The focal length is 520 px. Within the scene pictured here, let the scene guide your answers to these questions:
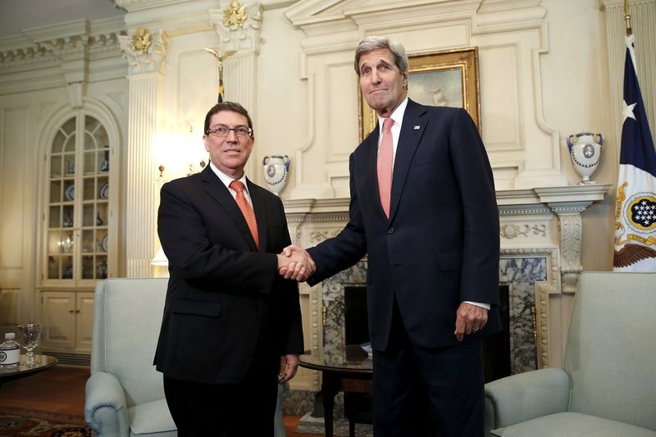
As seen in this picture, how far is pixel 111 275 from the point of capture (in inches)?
217

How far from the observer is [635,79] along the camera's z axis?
3.42 m

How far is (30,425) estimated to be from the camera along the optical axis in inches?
142

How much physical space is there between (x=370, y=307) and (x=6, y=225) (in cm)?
590

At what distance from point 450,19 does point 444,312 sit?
3.08m

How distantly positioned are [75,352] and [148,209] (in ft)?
6.64

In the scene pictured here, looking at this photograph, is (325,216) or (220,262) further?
(325,216)

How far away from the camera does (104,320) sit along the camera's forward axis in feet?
8.57

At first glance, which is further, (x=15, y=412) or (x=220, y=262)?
(x=15, y=412)

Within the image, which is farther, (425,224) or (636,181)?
(636,181)

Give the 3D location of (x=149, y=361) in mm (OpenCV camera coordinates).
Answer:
(-886, 713, 2562)

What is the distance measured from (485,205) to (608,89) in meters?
2.75

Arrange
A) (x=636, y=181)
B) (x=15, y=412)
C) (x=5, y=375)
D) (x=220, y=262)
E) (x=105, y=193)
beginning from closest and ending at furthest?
1. (x=220, y=262)
2. (x=5, y=375)
3. (x=636, y=181)
4. (x=15, y=412)
5. (x=105, y=193)

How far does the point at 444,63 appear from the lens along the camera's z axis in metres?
3.92

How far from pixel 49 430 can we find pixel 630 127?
434cm

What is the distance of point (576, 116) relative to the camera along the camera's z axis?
3707mm

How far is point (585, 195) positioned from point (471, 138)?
230 cm

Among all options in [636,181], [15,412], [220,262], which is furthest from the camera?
[15,412]

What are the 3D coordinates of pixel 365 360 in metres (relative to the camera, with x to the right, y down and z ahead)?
(0.20, 0.75, 2.74)

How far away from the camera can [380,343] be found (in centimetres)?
161

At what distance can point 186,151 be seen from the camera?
4676 millimetres

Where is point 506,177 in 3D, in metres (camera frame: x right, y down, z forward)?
(1.31, -0.30, 3.78)

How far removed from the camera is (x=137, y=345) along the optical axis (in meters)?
2.58
